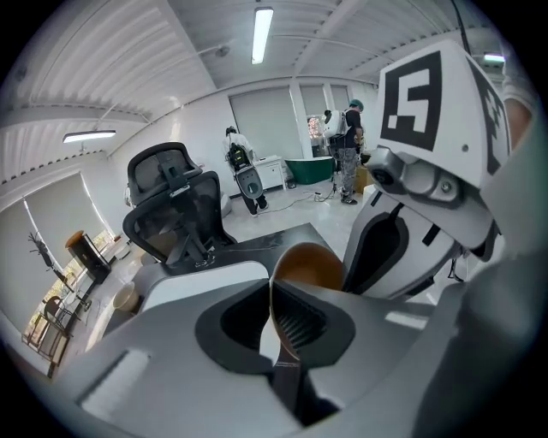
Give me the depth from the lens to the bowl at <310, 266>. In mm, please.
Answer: About 150 mm.
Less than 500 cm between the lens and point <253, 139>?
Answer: Yes.
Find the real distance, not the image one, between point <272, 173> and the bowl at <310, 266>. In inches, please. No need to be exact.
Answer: About 117 in.
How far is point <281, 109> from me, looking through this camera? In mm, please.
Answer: About 2787 mm.
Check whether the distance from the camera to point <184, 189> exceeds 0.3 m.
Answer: Yes.
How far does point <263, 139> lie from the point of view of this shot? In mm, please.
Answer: About 3048 mm.
